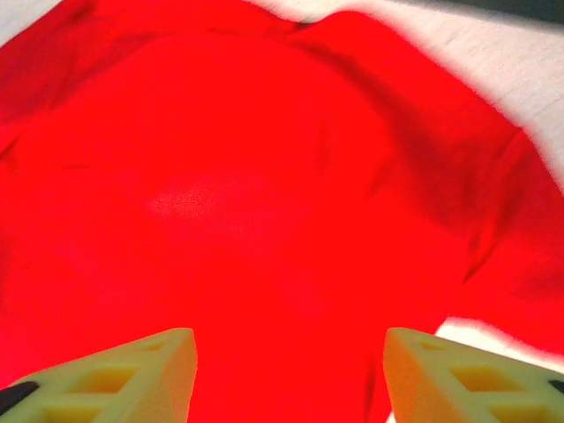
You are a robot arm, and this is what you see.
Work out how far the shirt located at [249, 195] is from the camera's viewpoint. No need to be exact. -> The shirt located at [249, 195] appears at a camera distance of 29 centimetres.
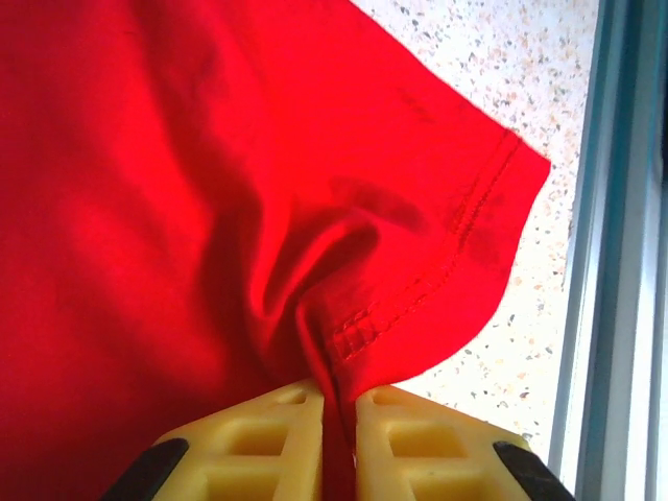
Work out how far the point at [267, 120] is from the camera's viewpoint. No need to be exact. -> The point at [267, 120] appears at a camera distance of 12 centimetres.
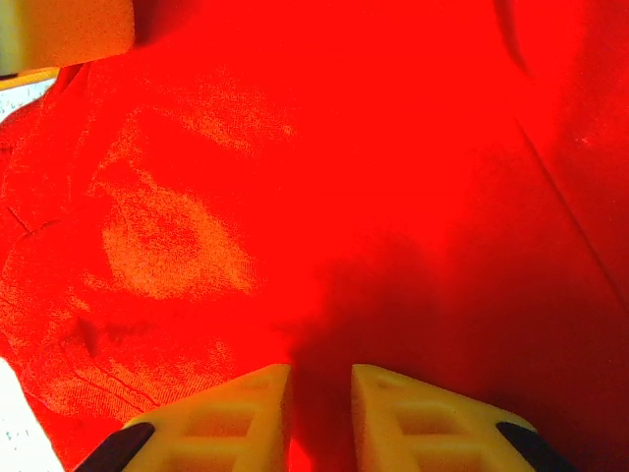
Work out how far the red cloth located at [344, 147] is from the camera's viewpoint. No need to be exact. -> The red cloth located at [344, 147] appears at a camera distance of 9 centimetres.
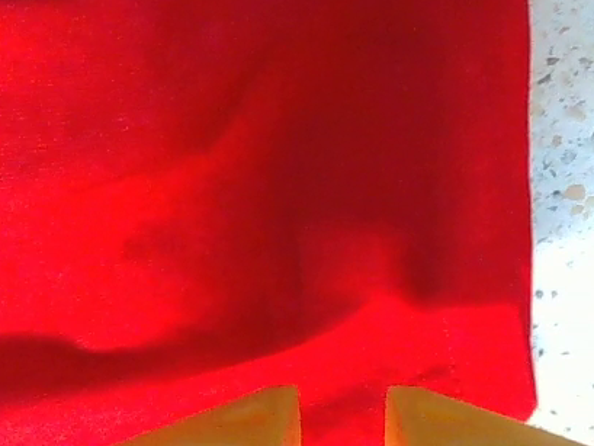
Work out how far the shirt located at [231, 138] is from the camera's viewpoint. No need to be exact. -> The shirt located at [231, 138] appears at a camera distance of 10 centimetres.
